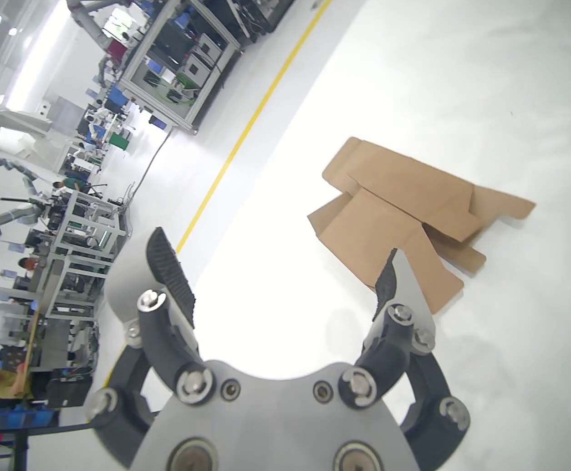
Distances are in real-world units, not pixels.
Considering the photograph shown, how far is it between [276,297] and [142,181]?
4159mm

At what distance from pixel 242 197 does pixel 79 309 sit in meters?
3.757

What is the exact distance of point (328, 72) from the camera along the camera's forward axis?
42.9cm

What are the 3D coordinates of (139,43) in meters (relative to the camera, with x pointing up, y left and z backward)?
(1.939, 1.471, -2.012)

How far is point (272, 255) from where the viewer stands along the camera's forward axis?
37.0cm

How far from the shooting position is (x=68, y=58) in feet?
12.490

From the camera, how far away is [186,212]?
7.089 ft

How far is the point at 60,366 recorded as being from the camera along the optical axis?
2384mm

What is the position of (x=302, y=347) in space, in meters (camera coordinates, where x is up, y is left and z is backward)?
(-0.148, -0.023, -0.283)

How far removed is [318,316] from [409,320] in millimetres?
215

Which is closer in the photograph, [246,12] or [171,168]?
[246,12]

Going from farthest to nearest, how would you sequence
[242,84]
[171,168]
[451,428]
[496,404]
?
[171,168], [242,84], [496,404], [451,428]

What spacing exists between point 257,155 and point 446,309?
66.91 inches

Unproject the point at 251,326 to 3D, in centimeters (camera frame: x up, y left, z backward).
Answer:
(-14.7, 5.6, -34.7)

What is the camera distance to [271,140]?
5.440ft

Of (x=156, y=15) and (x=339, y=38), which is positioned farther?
(x=156, y=15)

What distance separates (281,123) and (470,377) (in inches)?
69.17

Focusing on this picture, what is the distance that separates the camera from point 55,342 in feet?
8.613

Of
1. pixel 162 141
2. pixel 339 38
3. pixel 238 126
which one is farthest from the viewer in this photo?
pixel 162 141

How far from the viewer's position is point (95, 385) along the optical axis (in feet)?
7.532

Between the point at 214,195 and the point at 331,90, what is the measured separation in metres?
1.686

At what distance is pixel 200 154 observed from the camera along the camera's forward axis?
2.401 meters

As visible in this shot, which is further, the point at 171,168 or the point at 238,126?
the point at 171,168
